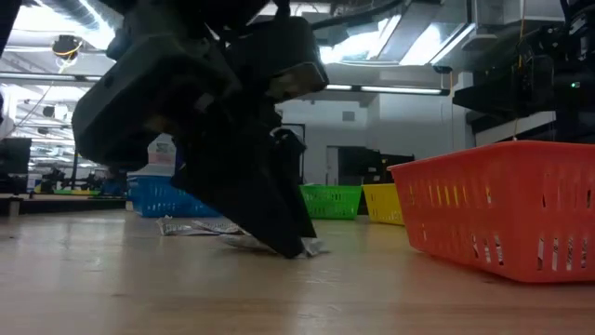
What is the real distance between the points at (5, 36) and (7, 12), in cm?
2.9
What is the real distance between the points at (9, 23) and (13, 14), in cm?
1.2
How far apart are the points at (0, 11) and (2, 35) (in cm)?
2.7
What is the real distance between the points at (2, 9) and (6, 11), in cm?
0.4
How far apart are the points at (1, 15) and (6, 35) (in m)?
0.02
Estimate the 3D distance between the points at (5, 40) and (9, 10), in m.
0.04
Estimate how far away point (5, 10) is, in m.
0.36
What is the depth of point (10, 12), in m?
0.37
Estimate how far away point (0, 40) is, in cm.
36.8
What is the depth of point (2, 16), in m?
0.36
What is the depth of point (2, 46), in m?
0.37
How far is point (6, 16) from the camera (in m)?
0.36
